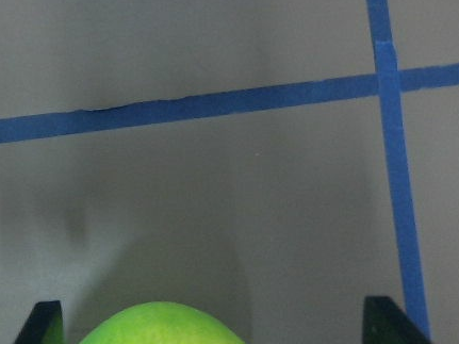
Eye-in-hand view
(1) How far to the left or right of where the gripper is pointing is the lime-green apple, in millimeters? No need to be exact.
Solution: 16 to the left
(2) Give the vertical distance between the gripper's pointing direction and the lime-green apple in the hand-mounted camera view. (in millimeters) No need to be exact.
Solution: 7 down
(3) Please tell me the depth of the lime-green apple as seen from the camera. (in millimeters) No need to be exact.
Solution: 152
